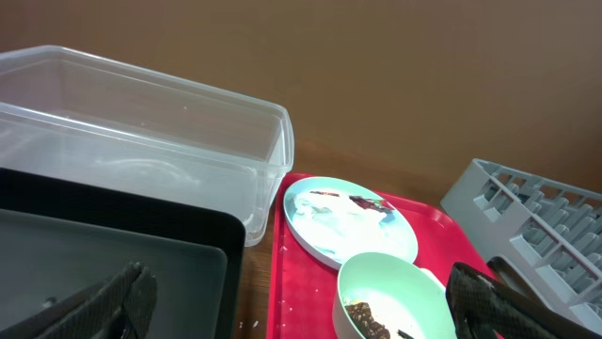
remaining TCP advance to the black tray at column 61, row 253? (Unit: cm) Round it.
approximately 13 centimeters

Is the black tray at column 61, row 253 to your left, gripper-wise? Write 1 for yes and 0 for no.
1

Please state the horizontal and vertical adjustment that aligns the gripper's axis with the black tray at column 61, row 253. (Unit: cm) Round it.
21 centimeters to the left, 11 centimeters down

